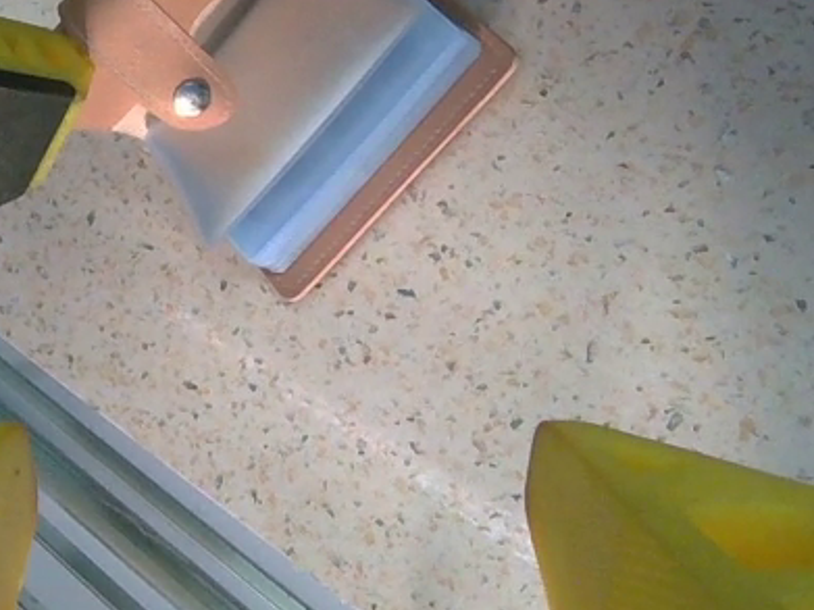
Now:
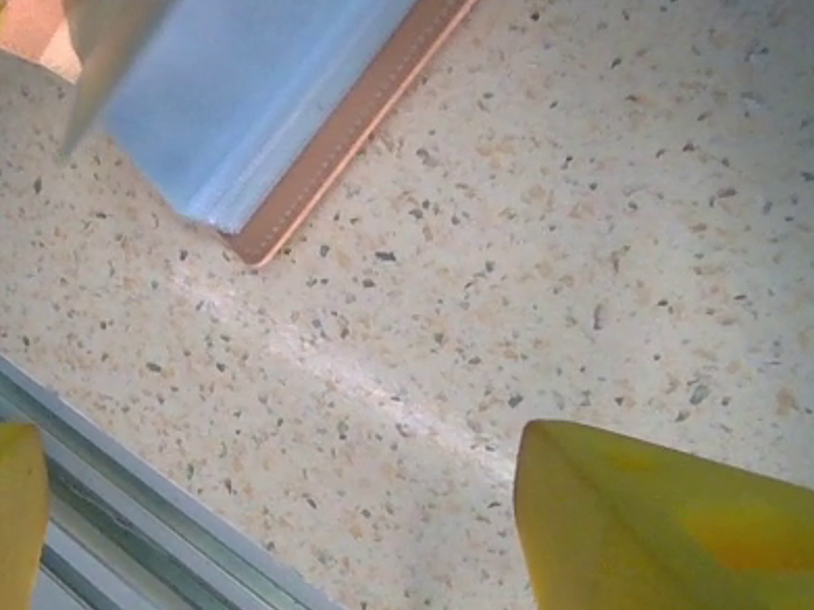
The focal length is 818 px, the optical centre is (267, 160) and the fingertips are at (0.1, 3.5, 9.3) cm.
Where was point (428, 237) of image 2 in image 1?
[444, 277]
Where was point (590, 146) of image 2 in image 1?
[587, 205]
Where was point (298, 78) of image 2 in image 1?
[341, 136]
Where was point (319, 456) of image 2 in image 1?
[339, 470]
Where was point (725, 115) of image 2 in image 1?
[701, 183]
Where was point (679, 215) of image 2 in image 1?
[661, 266]
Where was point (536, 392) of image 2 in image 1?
[534, 416]
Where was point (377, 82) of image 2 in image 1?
[412, 149]
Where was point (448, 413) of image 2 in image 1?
[456, 433]
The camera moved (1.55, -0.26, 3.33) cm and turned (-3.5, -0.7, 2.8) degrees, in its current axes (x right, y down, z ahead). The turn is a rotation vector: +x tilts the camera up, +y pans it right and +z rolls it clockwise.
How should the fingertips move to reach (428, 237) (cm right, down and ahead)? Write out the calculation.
In image 1: (444, 277)
Lens distortion: small
With the camera's turn undone = (444, 277) rotated by (3.5, 0.7, -2.8) degrees = (458, 218)
Disparity in x = 458 - 428 = 30 px
Pixels from centre = 458 - 267 = 191 px
Depth = (focal length × move right - pixels from centre × move ahead) / disparity = (818 × 1.55 - 191 × 3.33) / 30 = (1267.9 - 636.03) / 30 = 631.87 / 30 = 21.1 cm
Right of the camera = (x - centre x) × depth / focal length = (428 - 267) × 21.1 / 818 = 4.2 cm
Down from the camera = (y - centre y) × depth / focal length = (237 - 160) × 21.1 / 818 = 2.0 cm
From the fingertips = (right, down, depth) - fingertips = (4.2, 2.0, 21.1) - (0.1, 3.5, 9.3) = (4.1, -1.5, 11.8) cm
Between the fingers? no
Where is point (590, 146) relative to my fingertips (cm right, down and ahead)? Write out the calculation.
In image 1: (587, 205)
Lens distortion: small
With the camera's turn undone = (587, 205) rotated by (3.5, 0.7, -2.8) degrees = (599, 139)
Disparity in x = 599 - 590 = 9 px, too small to triangulate
Depth by eye ≈ 19.4 cm
Right of the camera = (x - centre x) × depth / focal length = (590 - 267) × 19.4 / 818 = 7.7 cm
Down from the camera = (y - centre y) × depth / focal length = (146 - 160) × 19.4 / 818 = -0.3 cm
From the fingertips = (right, down, depth) - fingertips = (7.7, -0.3, 19.4) - (0.1, 3.5, 9.3) = (7.6, -3.8, 10.1) cm
Between the fingers? no
